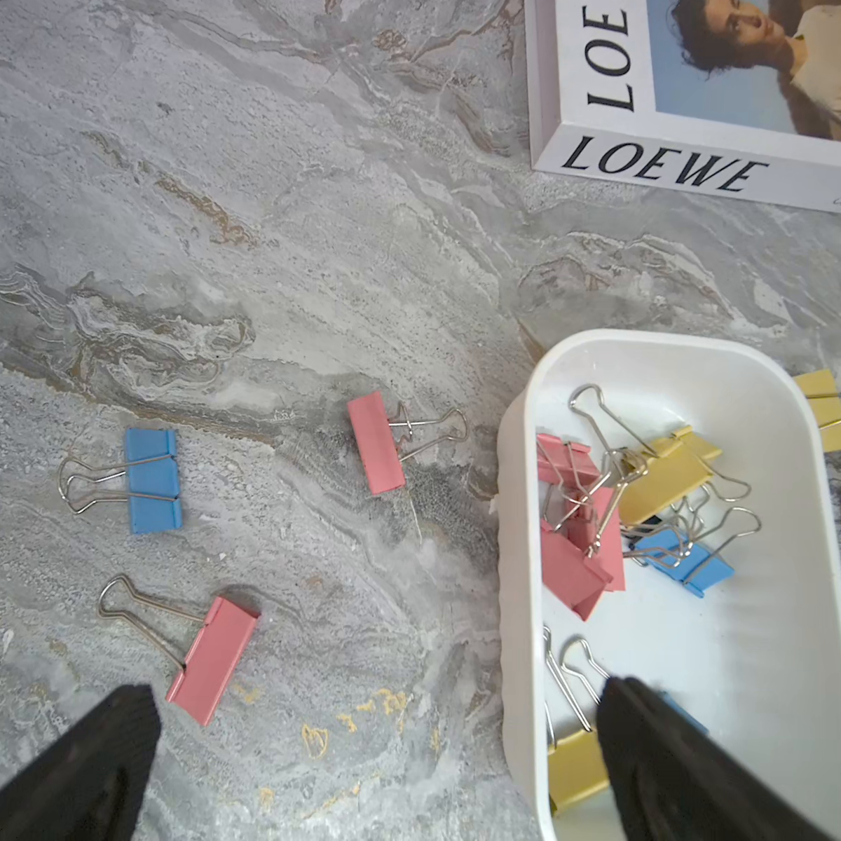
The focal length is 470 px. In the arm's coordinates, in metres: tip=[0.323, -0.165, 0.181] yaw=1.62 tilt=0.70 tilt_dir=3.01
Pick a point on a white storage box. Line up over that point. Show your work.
White storage box: at (516, 582)
Where the gripper would land: (332, 600)
Gap right in the image ≈ 0.086 m
Gap up in the image ≈ 0.011 m
Image right, in the arm's axes = (cos(yaw), sin(yaw)) = (cos(1.62), sin(1.62)) = (-0.049, 0.999)
Image up, in the arm's axes = (-sin(yaw), cos(yaw)) = (-0.999, -0.049)
Move = gap right × image right + gap up × image up = 0.086 × (-0.049, 0.999) + 0.011 × (-0.999, -0.049) = (-0.015, 0.085) m
New position = tip + move = (0.323, -0.165) + (-0.015, 0.085) = (0.308, -0.080) m
Distance to move = √((-0.015)² + 0.085²) = 0.086 m
Already lined up (within 0.02 m)? 0.086 ≥ 0.02, so no
